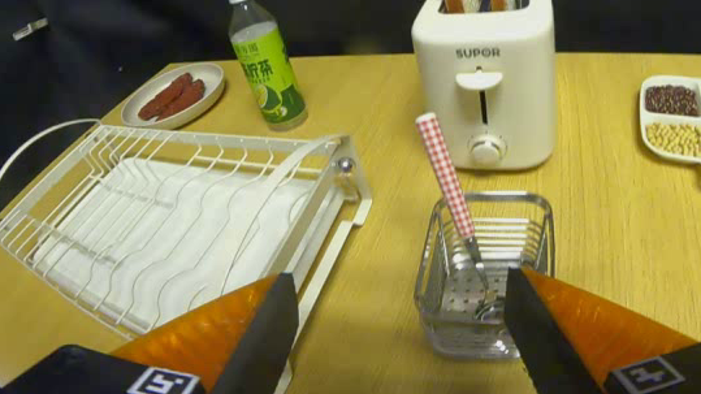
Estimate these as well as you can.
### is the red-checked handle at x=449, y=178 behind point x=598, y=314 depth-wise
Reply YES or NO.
YES

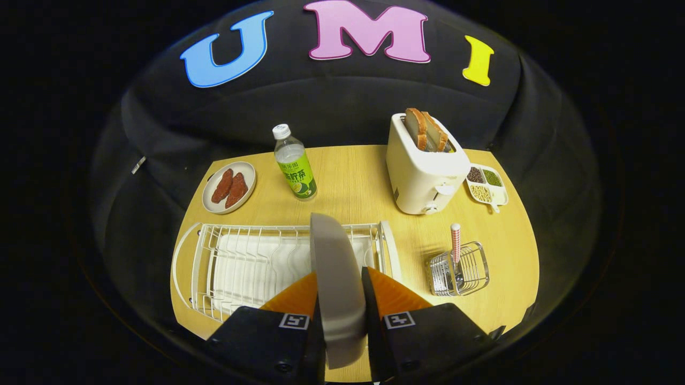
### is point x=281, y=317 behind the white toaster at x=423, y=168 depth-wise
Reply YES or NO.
NO

